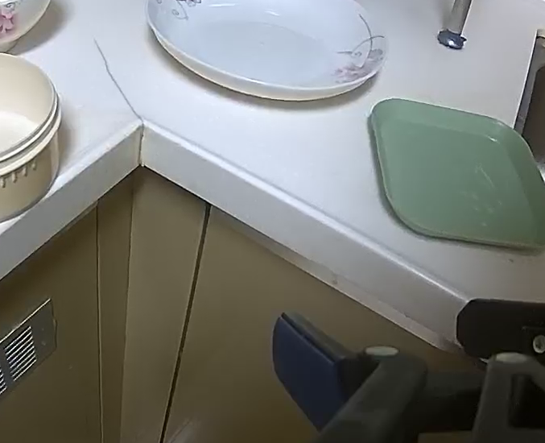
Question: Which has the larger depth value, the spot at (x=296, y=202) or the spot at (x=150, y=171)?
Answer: The spot at (x=150, y=171)

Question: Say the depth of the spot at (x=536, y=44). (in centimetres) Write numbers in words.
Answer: Sixty-seven centimetres

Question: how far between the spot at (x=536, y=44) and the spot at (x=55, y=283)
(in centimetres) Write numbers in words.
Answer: Sixty-one centimetres

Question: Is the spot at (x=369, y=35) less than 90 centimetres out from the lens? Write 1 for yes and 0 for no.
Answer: 1

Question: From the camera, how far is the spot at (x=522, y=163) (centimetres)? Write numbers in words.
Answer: Forty-four centimetres

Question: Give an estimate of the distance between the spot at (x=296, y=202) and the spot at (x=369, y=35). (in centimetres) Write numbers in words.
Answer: Twenty centimetres

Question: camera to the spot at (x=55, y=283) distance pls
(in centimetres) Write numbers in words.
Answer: Forty-four centimetres

